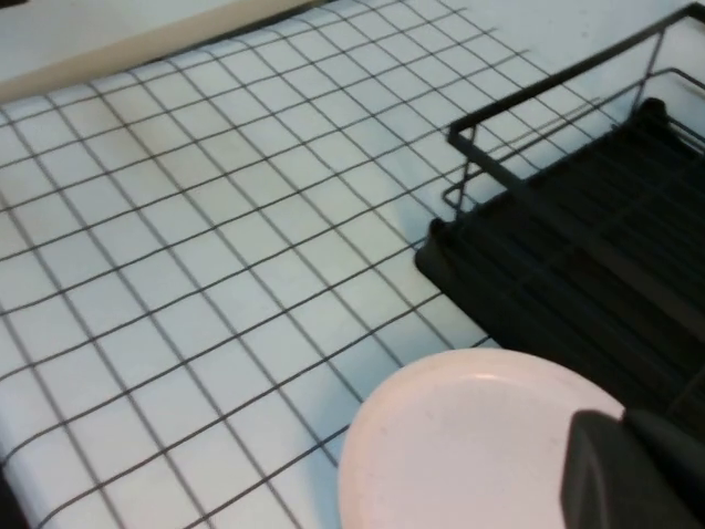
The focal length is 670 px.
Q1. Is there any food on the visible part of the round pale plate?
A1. No, the visible part of the plate is empty.

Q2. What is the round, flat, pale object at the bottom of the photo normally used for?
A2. Serving or holding food

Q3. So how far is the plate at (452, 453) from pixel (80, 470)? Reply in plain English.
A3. Roughly 0.207 m in a straight line.

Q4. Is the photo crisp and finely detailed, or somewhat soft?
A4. The photo is somewhat soft, with little fine detail.

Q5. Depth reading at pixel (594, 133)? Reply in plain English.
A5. The depth is 0.601 m.

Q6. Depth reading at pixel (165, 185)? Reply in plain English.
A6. Approximately 0.509 m.

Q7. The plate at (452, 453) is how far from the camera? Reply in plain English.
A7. Depth: 0.390 m.

